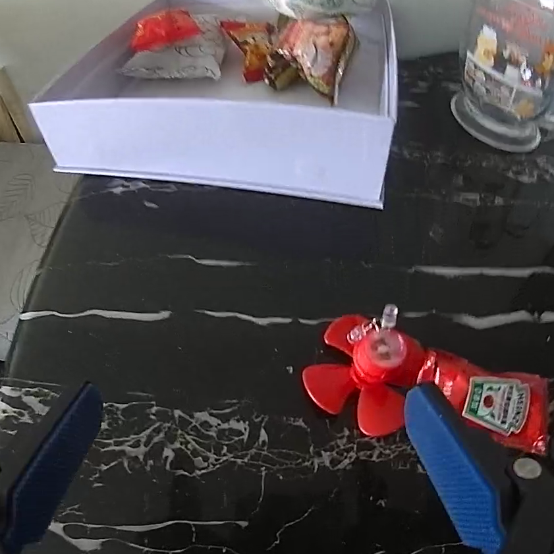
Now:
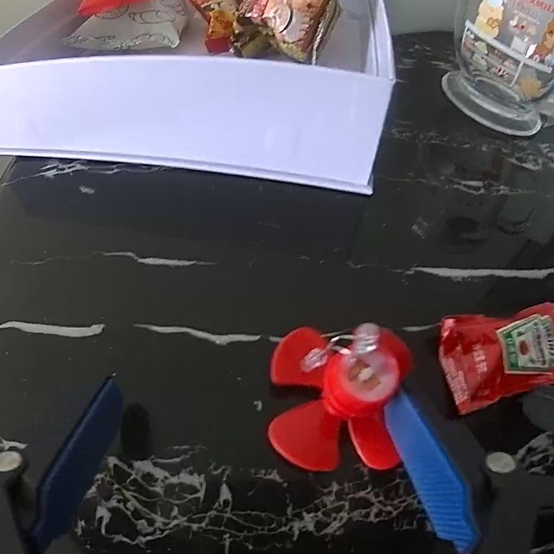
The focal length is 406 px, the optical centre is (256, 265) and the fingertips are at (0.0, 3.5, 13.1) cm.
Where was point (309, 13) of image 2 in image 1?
[331, 50]
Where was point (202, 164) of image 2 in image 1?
[244, 184]
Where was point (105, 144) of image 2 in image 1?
[162, 166]
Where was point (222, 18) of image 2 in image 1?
[257, 51]
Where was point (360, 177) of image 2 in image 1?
[372, 194]
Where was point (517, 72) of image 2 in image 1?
[511, 97]
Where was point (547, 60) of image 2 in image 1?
[538, 84]
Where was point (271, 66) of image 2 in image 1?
[298, 110]
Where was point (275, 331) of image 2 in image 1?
[304, 316]
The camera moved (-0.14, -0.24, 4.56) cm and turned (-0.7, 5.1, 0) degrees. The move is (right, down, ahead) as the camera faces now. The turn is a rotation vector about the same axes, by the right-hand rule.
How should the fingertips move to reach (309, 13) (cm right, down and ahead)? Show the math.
Match in image 1: (331, 50)
Lens distortion: too large to triangulate
Depth by eye ≈ 20.2 cm
Right of the camera ≈ 3.1 cm
Down from the camera ≈ -14.7 cm
From the fingertips = (right, down, depth) − fingertips = (3.1, -14.7, 20.2) − (0.0, 3.5, 13.1) = (3.1, -18.2, 7.1) cm
If I closed now, would that point be between the fingertips? no
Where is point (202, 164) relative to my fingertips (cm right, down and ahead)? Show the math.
Match in image 1: (244, 184)
Lens distortion: too large to triangulate
Depth by eye ≈ 18.7 cm
Right of the camera = (x − centre x) × depth / focal length = (202 − 256) × 18.7 / 406 = -2.5 cm
Down from the camera = (y − centre y) × depth / focal length = (164 − 265) × 18.7 / 406 = -4.7 cm
From the fingertips = (right, down, depth) − fingertips = (-2.5, -4.7, 18.7) − (0.0, 3.5, 13.1) = (-2.5, -8.2, 5.6) cm
If I closed now, would that point be between the fingertips? no
